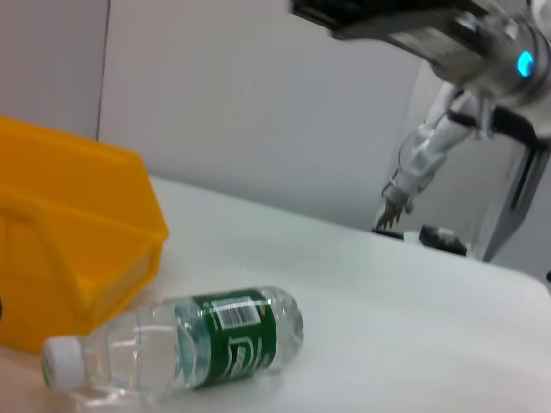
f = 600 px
If the wrist turned the camera away from the bottle near <172, 345>, would it be turning left or right?
Answer: right
To remove the bottle near <172, 345> from the shot by discarding one half, right or left, which half goes?
Answer: left
